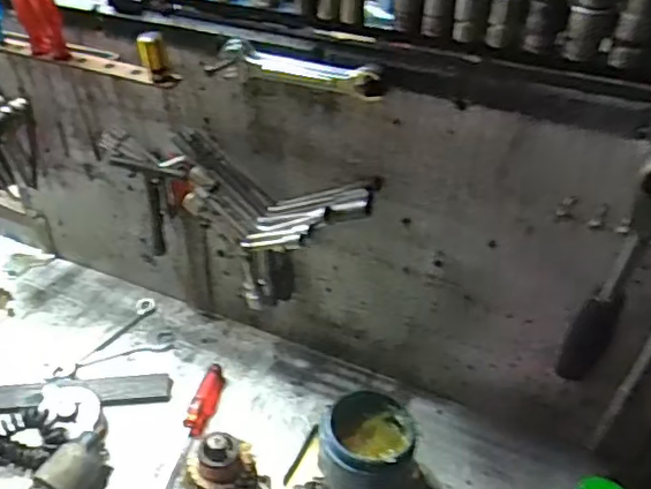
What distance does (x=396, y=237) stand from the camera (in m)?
0.694

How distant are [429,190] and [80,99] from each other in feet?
1.418

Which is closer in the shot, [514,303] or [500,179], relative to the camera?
[500,179]

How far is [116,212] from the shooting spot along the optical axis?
0.881 m

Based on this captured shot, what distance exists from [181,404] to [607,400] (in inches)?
18.44

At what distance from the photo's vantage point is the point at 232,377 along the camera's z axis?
0.804 metres

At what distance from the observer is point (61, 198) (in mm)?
913

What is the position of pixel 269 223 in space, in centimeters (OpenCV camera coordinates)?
(-6.0, -2.2, 67.7)

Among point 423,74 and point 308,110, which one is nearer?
point 423,74

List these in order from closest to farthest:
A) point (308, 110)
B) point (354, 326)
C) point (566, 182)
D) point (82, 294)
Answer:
point (566, 182) → point (308, 110) → point (354, 326) → point (82, 294)

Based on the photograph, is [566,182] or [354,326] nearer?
[566,182]

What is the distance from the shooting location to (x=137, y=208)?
857 millimetres

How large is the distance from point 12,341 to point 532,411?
2.294 feet

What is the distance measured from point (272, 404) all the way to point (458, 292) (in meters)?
0.260

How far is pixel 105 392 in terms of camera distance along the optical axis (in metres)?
0.757

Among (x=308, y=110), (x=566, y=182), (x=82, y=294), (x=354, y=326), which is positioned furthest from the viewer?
(x=82, y=294)

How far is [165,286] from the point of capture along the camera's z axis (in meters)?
0.923

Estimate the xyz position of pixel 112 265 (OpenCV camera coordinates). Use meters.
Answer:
(-0.324, 0.032, 0.953)

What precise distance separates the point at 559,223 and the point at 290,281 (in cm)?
31.9

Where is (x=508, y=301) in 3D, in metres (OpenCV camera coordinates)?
(0.186, 0.060, 0.684)

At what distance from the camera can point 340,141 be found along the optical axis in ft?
2.153

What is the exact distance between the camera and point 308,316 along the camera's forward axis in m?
0.823

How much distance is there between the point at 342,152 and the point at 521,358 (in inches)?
11.59
